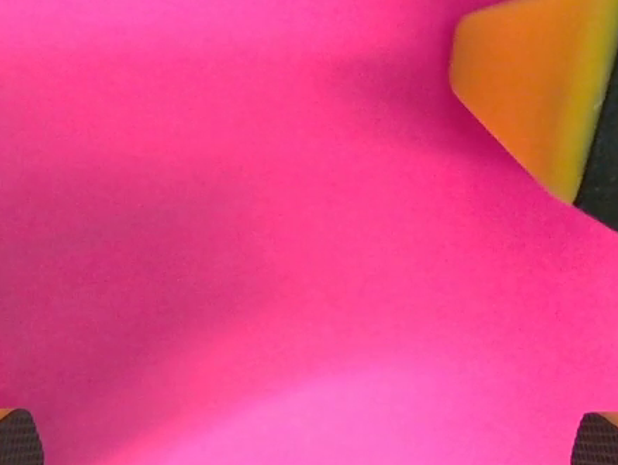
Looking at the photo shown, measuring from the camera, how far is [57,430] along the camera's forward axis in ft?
0.34

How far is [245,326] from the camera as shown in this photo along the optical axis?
12.7 cm

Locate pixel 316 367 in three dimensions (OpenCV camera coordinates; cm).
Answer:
(0.2, 3.3, 13.8)

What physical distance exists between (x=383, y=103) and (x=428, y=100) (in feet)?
0.04

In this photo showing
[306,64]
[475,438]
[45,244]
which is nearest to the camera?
[45,244]

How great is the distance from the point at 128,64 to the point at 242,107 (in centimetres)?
2.6

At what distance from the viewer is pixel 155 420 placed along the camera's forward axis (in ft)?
0.38

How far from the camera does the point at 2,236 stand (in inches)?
3.83

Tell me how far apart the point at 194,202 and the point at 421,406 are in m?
0.09

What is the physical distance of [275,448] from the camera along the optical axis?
0.13 m

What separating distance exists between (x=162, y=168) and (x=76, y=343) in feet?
0.13

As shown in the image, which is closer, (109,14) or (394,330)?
(109,14)

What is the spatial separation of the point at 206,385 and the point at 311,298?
0.03 meters

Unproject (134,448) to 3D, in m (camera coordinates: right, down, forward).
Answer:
(-0.036, 0.044, 0.113)

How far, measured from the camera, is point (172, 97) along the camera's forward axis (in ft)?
0.38

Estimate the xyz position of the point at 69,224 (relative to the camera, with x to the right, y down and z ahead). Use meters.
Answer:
(-0.045, -0.001, 0.104)

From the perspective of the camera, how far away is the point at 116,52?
0.355ft

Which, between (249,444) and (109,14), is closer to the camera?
(109,14)

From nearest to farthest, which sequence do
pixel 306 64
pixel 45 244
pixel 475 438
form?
pixel 45 244
pixel 306 64
pixel 475 438

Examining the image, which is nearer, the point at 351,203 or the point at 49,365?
the point at 49,365

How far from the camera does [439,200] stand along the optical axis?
0.15 meters

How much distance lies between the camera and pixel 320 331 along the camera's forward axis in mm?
138
